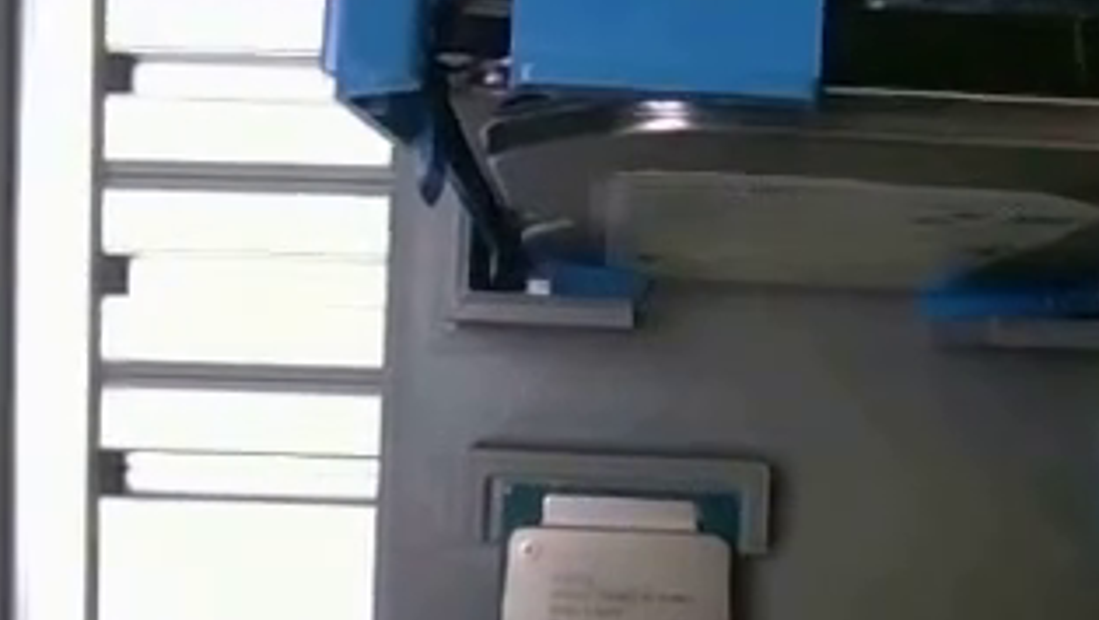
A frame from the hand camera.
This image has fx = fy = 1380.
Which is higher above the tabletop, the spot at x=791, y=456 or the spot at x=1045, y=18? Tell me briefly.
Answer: It's the spot at x=1045, y=18.
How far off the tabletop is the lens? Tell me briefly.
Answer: It's 27.3 centimeters up.
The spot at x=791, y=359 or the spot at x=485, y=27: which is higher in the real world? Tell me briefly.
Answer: The spot at x=485, y=27 is higher.
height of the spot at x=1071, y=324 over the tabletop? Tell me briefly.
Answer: It's 2.9 centimeters up.
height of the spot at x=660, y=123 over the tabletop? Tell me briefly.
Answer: Its height is 14.8 centimeters.
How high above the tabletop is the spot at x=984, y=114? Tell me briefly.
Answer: Its height is 15.0 centimeters.
